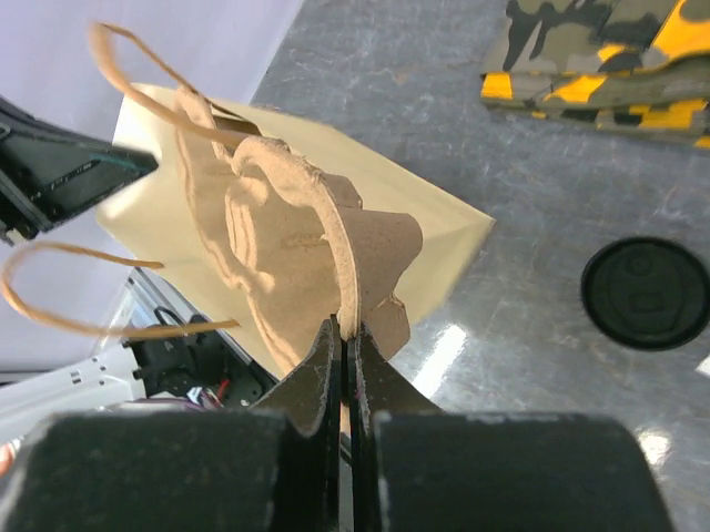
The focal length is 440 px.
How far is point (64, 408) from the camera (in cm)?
49.4
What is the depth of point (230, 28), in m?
0.737
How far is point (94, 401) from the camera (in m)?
0.516
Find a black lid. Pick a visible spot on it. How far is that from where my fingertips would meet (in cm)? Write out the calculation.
Where the fingertips would meet: pixel (347, 327), depth ~ 14.9 cm
Black lid: pixel (645, 285), depth ~ 32.2 cm
Ahead = object depth - fingertip depth = 32.2 - 14.9 = 17.3 cm
Right of the fingertips ~ 22.1 cm
Down from the fingertips ~ -0.7 cm
Distance = sqrt(ahead**2 + right**2 + down**2) = sqrt(17.3**2 + 22.1**2 + (-0.7)**2) = 28.1 cm
